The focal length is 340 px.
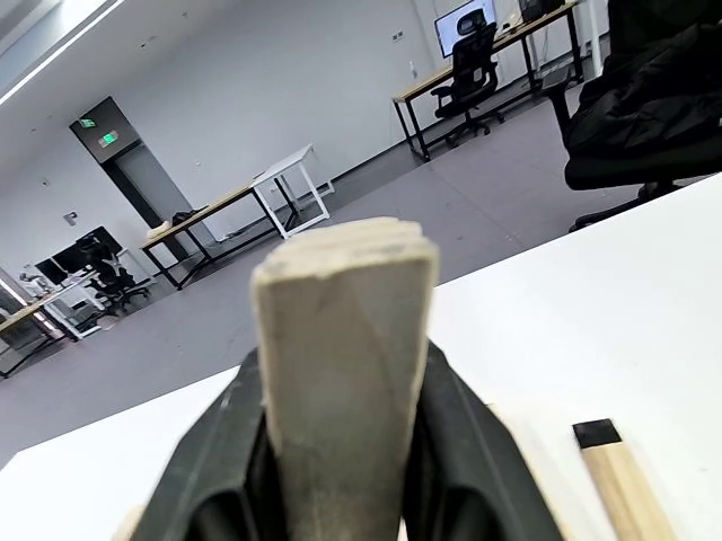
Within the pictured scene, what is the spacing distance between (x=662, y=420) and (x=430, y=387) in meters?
0.26

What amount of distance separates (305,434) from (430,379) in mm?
25

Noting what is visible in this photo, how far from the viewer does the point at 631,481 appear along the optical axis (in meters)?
0.20

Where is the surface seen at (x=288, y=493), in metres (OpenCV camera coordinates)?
(-0.012, 0.035, 0.061)

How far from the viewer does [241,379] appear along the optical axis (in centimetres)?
6.8

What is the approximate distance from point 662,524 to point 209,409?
25.1 cm

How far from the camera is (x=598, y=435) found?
0.23 metres

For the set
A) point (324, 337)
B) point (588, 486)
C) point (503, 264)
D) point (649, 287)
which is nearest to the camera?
point (324, 337)

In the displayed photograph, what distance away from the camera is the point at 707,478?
0.623ft

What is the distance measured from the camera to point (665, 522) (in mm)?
182

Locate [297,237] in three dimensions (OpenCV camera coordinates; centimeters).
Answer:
(-1.2, -1.2, 6.9)

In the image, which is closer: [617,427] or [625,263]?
[617,427]

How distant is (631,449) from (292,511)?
255mm

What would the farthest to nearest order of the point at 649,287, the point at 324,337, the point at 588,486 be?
1. the point at 649,287
2. the point at 588,486
3. the point at 324,337

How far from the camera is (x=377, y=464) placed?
0.198 feet

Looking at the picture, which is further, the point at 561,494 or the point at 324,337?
the point at 561,494

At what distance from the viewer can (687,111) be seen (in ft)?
2.94

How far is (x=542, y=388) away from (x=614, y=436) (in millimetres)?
60

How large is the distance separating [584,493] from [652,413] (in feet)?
0.25

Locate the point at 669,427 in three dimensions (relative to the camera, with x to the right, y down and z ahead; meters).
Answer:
(0.203, 0.085, 0.220)

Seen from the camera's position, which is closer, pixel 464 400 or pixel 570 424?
pixel 464 400

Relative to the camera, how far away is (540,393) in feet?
0.91

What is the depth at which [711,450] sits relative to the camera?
0.20 m
